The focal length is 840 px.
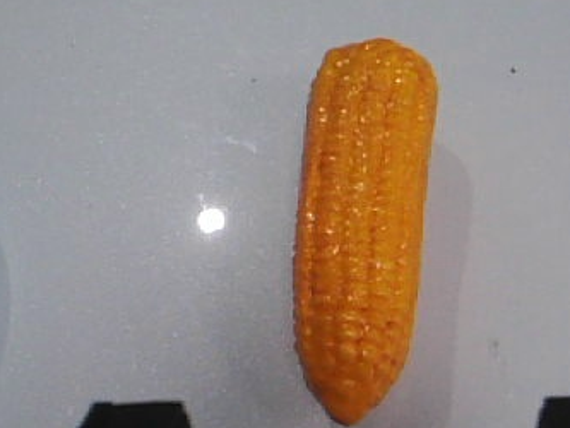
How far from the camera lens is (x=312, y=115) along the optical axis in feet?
0.96

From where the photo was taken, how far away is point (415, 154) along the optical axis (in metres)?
0.28

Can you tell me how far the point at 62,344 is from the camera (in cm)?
30.2

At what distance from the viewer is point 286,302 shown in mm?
299

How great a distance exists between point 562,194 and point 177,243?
0.472 feet

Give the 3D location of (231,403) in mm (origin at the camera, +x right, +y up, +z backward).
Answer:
(-18, -63, -283)

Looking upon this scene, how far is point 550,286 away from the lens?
0.29m

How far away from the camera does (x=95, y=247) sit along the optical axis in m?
0.32

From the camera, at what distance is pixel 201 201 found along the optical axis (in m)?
0.33

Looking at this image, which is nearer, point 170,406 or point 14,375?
point 170,406

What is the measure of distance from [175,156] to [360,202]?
0.329ft

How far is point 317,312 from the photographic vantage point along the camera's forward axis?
10.08 inches

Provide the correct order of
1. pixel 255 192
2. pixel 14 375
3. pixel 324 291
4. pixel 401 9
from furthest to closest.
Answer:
pixel 401 9 > pixel 255 192 > pixel 14 375 > pixel 324 291

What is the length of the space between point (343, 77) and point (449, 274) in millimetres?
78

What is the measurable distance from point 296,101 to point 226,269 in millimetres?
79

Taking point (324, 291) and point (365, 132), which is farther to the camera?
point (365, 132)

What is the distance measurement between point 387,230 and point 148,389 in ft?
0.33

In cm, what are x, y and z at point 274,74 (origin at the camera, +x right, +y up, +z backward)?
(-0.4, 5.8, -35.3)

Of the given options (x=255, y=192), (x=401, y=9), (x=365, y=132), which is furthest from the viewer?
(x=401, y=9)

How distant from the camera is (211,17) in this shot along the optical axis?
374 millimetres

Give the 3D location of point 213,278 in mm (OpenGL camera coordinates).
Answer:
(-26, -23, -308)

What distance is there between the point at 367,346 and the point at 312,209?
0.05 meters

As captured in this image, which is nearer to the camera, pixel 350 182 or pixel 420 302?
pixel 350 182
